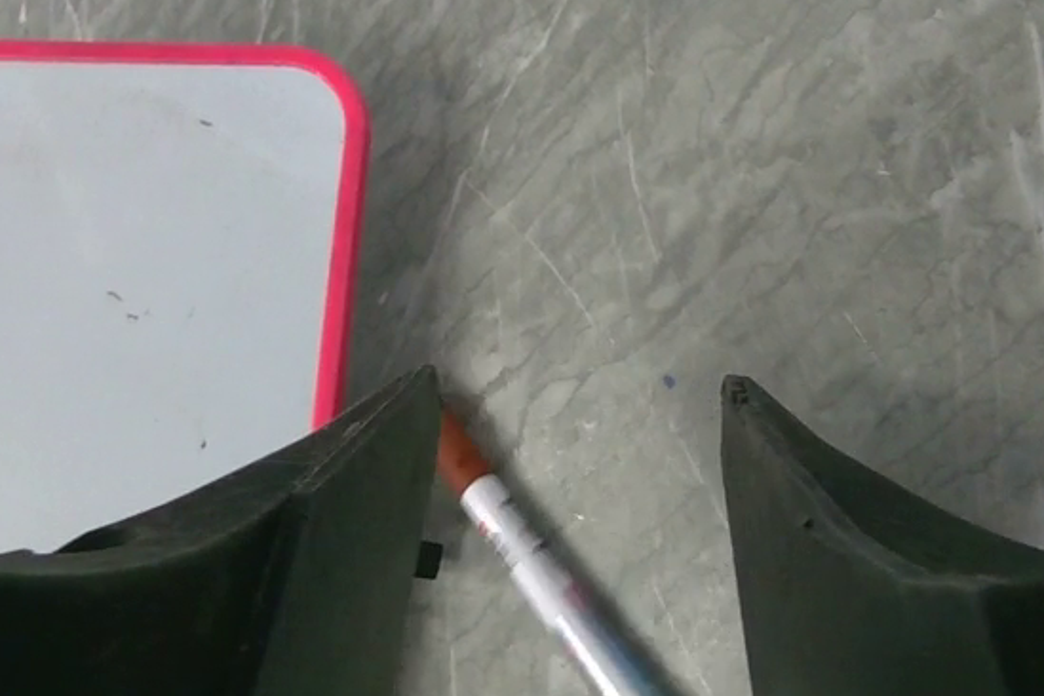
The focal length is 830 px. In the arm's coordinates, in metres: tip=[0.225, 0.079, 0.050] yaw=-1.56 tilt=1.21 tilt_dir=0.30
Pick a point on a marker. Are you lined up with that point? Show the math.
Marker: pixel (548, 569)
Spot straight below the gripper: (701, 411)
Error right in the image ≈ -0.041 m
Error up in the image ≈ -0.035 m
Image right, in the arm's axes = (cos(yaw), sin(yaw)) = (cos(-1.56), sin(-1.56)) = (0.011, -1.000)
Image up, in the arm's axes = (-sin(yaw), cos(yaw)) = (1.000, 0.011)
Move = error right * image right + error up * image up = -0.041 * (0.011, -1.000) + (-0.035) * (1.000, 0.011) = (-0.035, 0.041) m
New position = tip + move = (0.225, 0.079) + (-0.035, 0.041) = (0.190, 0.120) m
Distance to move = sqrt((-0.035)^2 + 0.041^2) = 0.054 m
Lined up (within 0.02 m)? 0.054 >= 0.02, so no
